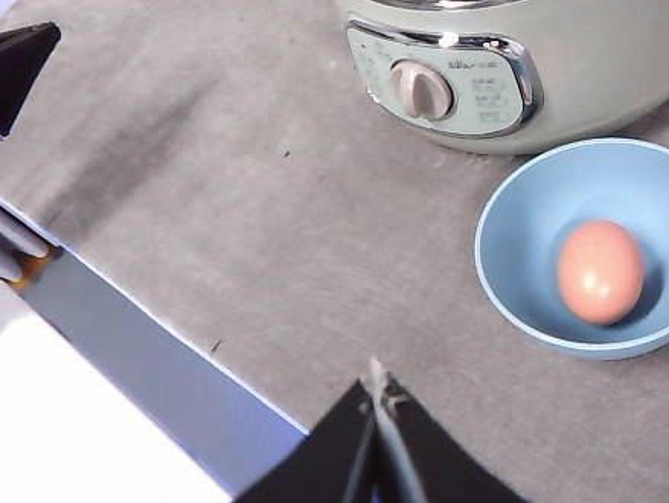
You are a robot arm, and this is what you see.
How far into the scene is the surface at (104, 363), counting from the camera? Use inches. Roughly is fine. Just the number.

19

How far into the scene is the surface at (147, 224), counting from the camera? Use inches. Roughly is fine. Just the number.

21

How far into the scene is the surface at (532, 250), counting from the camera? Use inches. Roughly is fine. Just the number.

15

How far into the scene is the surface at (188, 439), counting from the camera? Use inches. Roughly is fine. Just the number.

17

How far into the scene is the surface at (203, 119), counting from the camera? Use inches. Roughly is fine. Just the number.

23

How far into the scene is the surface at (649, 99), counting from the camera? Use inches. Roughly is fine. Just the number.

15

